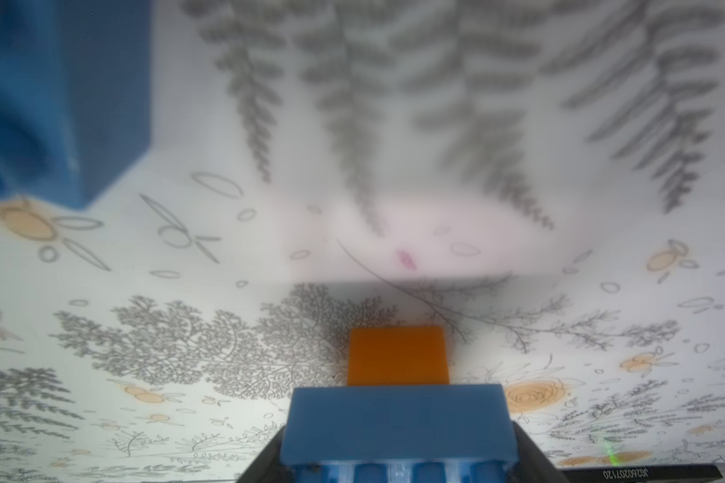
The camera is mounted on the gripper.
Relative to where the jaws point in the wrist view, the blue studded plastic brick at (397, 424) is 1.7 centimeters up.
